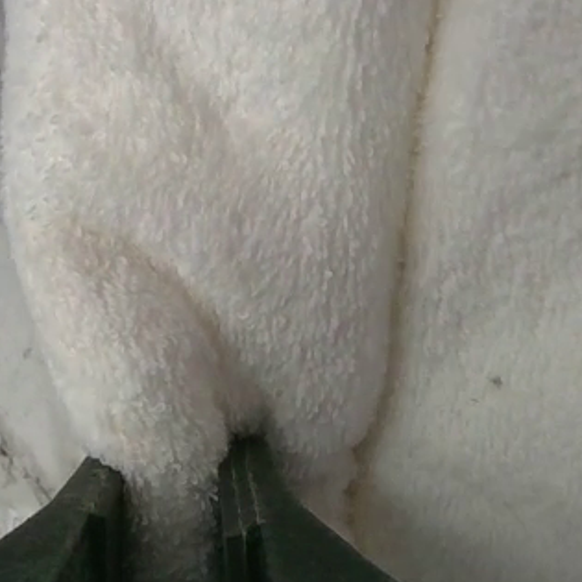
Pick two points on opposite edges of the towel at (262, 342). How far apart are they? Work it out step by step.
True size ≈ 5.5 cm
Endpoints: (37, 334), (386, 347)
Size in pixels = √((386 − 37)² + (347 − 334)²) = 349 px
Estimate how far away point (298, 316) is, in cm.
12.4
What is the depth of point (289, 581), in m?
0.080
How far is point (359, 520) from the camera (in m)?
0.142
